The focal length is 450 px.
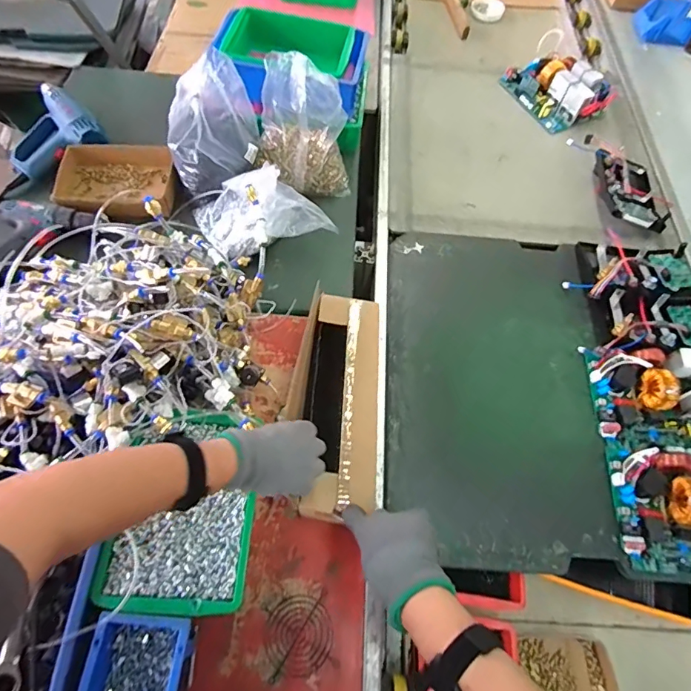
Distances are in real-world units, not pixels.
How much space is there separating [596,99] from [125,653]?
4.389 ft

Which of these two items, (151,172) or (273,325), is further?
(151,172)

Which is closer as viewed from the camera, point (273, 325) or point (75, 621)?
point (75, 621)

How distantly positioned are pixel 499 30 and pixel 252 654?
5.235 ft

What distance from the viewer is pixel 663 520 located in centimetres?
63.4

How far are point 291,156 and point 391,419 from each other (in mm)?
536

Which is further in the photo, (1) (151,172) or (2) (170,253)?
(1) (151,172)

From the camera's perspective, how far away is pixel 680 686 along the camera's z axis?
0.687 meters

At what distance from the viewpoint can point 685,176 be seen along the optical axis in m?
1.021

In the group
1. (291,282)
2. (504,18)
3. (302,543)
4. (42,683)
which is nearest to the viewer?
(42,683)

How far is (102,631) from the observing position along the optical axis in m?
0.515

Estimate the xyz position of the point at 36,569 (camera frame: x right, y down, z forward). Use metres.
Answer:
(-0.204, 0.148, 0.298)

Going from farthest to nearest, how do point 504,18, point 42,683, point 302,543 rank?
point 504,18 → point 302,543 → point 42,683

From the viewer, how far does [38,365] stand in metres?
0.660

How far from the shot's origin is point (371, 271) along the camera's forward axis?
86.9cm

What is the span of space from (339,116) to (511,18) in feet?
2.960

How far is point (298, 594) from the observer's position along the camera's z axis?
605mm

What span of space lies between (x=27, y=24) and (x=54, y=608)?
1514 millimetres

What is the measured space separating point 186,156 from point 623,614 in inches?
41.11

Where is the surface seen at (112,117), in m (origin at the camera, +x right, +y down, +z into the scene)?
(-0.575, -0.562, 1.114)

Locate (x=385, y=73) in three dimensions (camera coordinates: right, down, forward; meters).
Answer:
(0.098, -0.670, 1.111)

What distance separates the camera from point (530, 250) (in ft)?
2.890

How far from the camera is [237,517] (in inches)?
23.32
